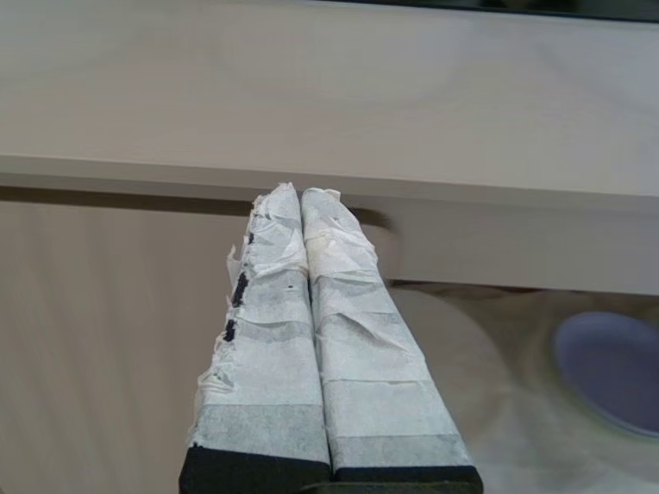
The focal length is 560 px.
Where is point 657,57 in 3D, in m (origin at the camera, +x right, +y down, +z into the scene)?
(0.293, -0.172, 0.550)

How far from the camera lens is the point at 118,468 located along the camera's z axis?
2.073ft

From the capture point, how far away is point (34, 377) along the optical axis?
495mm

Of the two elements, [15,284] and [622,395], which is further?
[622,395]

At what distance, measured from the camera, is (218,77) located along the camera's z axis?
1.401 feet

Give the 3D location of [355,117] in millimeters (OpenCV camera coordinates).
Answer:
(17, -93, 408)

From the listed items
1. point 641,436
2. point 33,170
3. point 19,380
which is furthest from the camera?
point 641,436

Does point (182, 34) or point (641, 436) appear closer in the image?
point (182, 34)

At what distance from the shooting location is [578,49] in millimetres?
544

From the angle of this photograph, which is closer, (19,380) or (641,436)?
(19,380)

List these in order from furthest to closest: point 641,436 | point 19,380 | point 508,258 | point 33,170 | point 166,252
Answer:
point 641,436, point 19,380, point 508,258, point 166,252, point 33,170

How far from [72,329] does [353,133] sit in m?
0.28

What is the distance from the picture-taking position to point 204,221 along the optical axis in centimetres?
37.2

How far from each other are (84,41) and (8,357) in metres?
0.29

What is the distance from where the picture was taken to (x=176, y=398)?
528 mm

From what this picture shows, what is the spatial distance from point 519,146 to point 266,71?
0.20 m

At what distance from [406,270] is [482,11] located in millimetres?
307

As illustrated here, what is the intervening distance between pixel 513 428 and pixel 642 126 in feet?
1.42

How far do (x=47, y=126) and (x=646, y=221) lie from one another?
408mm

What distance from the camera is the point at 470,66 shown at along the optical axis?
49.2 centimetres

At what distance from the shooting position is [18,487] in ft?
2.19

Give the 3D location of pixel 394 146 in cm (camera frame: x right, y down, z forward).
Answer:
(4.2, -6.8, 38.8)

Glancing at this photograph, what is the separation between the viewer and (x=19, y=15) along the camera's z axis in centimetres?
46.3
